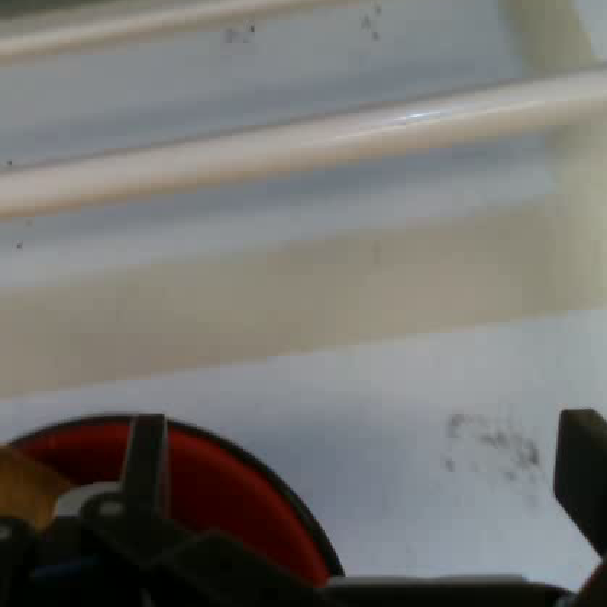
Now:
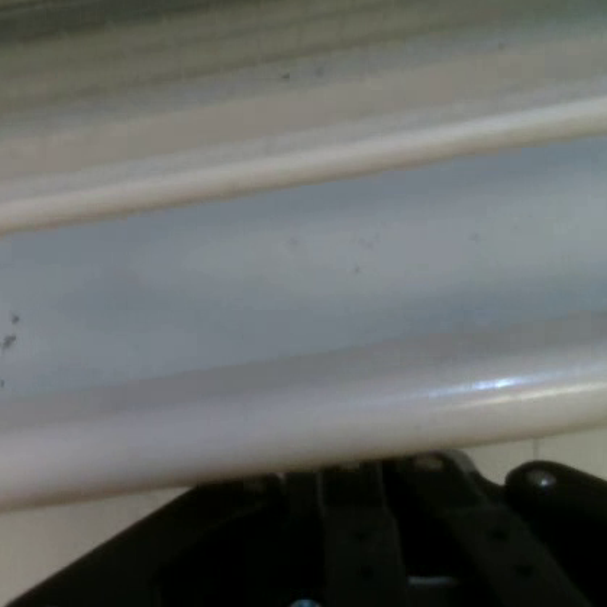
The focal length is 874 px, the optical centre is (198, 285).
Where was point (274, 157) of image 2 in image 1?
[186, 9]
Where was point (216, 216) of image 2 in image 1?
[178, 116]
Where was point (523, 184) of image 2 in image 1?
[392, 92]
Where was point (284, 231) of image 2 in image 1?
[225, 125]
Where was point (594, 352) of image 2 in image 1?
[352, 117]
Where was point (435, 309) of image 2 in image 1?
[325, 172]
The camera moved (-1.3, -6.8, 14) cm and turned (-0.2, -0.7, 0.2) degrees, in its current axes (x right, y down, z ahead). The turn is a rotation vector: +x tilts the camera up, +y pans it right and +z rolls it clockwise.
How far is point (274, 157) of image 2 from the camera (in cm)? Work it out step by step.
Same point in image 1: (186, 9)
Lens distortion: small
Without the rotation = (186, 9) rotated by (0.2, 0.7, -0.2) degrees = (196, 6)
Shift in y = 6 - 157 = -151 px
Pixels from centre = 6 - 285 = -279 px
Depth = (focal length × move down - pixels from centre × move ahead) / shift = (874 × (-6.8) - (-279) × 14) / (-151) = (-5943.2 - (-3906)) / (-151) = -2037.2 / (-151) = 13.5 cm
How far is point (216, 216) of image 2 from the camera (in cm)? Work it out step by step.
Same point in image 1: (178, 116)
Lens distortion: small
Without the rotation = (178, 116) rotated by (0.2, 0.7, -0.2) degrees = (188, 113)
Shift in y = 113 - 216 = -103 px
Pixels from centre = 113 - 285 = -172 px
Depth = (focal length × move down - pixels from centre × move ahead) / shift = (874 × (-6.8) - (-172) × 14) / (-103) = (-5943.2 - (-2408)) / (-103) = -3535.2 / (-103) = 34.3 cm
